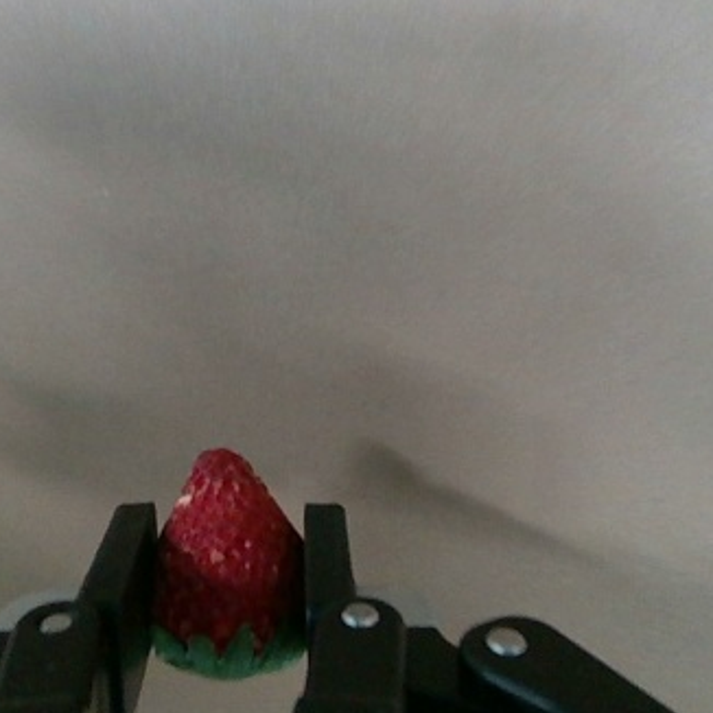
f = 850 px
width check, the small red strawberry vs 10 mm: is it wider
yes
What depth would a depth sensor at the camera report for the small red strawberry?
approximately 137 mm
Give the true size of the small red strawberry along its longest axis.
approximately 37 mm
